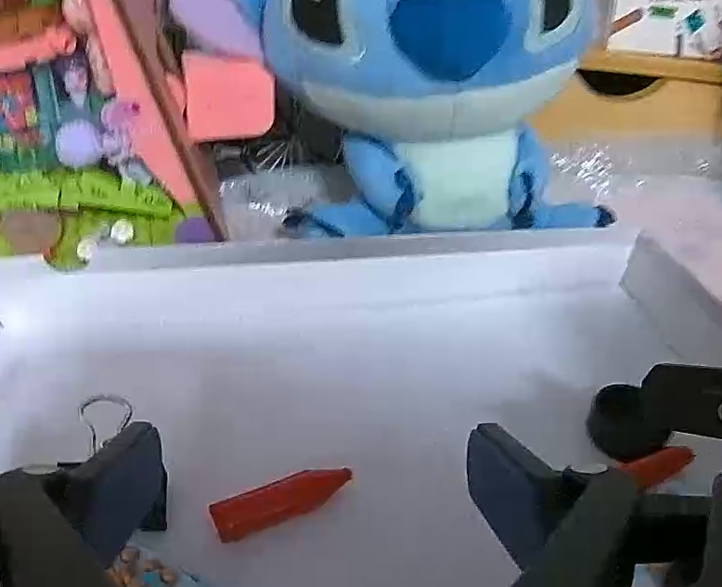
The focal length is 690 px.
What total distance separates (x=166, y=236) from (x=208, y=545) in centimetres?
14.6

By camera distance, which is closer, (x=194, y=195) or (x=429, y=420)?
(x=429, y=420)

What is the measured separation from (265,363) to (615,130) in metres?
0.300

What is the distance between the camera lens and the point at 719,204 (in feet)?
1.391

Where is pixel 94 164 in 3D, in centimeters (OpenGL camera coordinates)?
(-11.1, 5.3, -27.1)

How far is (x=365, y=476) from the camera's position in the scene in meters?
0.219

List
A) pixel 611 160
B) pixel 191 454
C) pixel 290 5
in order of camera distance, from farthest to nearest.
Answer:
pixel 611 160 → pixel 290 5 → pixel 191 454

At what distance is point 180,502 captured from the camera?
20.2 centimetres

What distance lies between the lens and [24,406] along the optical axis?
22.3 centimetres

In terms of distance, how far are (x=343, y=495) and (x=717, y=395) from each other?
120mm

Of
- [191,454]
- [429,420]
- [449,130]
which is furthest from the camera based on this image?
[449,130]

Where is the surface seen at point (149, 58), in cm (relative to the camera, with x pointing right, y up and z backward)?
(-7.9, 8.9, -24.3)

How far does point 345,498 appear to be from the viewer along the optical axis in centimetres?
21.2

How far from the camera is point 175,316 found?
27.1cm

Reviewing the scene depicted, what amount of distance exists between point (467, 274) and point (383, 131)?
72 millimetres

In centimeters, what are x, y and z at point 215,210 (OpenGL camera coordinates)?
(-6.2, 3.6, -29.3)

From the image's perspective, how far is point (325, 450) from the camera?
22.6 cm

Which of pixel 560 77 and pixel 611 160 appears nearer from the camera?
pixel 560 77

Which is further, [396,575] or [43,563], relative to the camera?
[396,575]

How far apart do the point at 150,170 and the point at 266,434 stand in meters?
0.122

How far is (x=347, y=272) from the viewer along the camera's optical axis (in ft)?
0.933

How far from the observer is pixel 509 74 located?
26.9cm

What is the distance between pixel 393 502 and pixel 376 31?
173 mm
